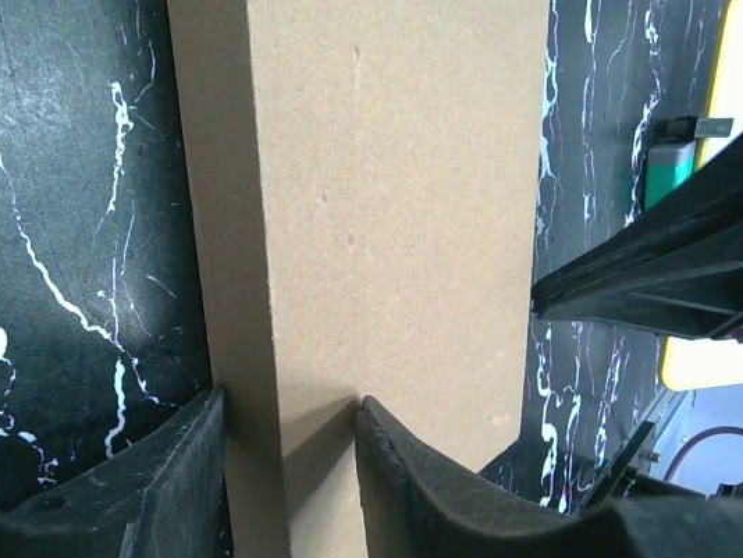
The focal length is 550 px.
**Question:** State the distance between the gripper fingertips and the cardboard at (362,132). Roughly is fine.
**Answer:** 7 centimetres

